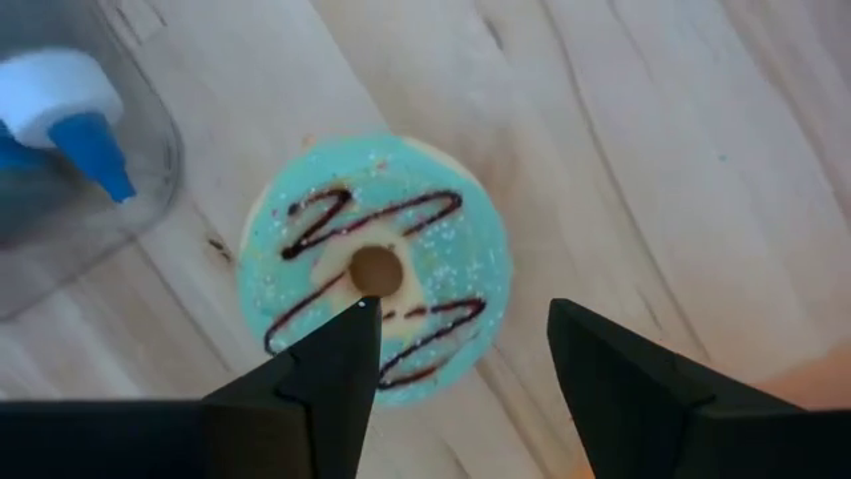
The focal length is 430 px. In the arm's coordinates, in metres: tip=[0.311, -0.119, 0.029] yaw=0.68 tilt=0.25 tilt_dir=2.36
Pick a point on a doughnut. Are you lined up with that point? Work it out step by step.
Doughnut: pixel (374, 224)
Going straight down, the gripper lands at: (464, 296)
Offset right in the image: about -0.026 m
Offset up in the image: about 0.021 m
Image right, in the arm's axes = (cos(yaw), sin(yaw)) = (cos(0.68), sin(0.68)) = (0.778, 0.629)
Image up, in the arm's axes = (-sin(yaw), cos(yaw)) = (-0.629, 0.778)
Move = offset right * image right + offset up * image up = -0.026 * (0.778, 0.629) + 0.021 * (-0.629, 0.778) = (-0.033, 0.000) m
Target = tip + move = (0.311, -0.119) + (-0.033, 0.000) = (0.278, -0.119) m
Length of the move = sqrt((-0.033)^2 + 0.000^2) = 0.033 m
Lined up (within 0.02 m)? 0.033 >= 0.02, so no
